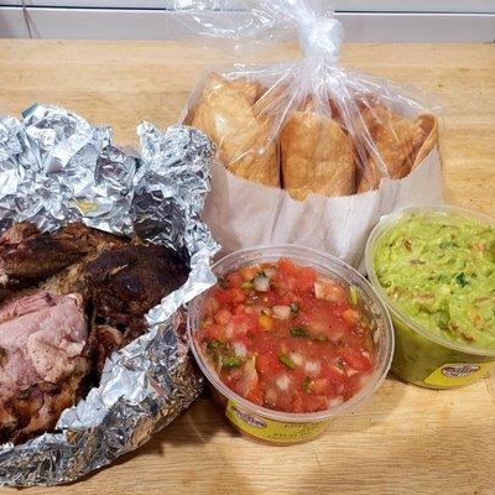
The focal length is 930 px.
What depth would a depth sensor at the camera report for the green guacamole at x=459, y=279 in cm? Answer in a sentence.
Answer: The green guacamole at x=459, y=279 sits about 55 cm away.
Check if the sliced pork at x=31, y=332 is closer to camera than pixel x=193, y=12.
Answer: yes
Which is further into the scene, the plastic container of salsa at x=303, y=342 or pixel x=94, y=110? Answer in a sentence.
Answer: Pixel x=94, y=110 lies farther out.
quick q: pixel x=305, y=113 under 31 cm from the cam?
Answer: no
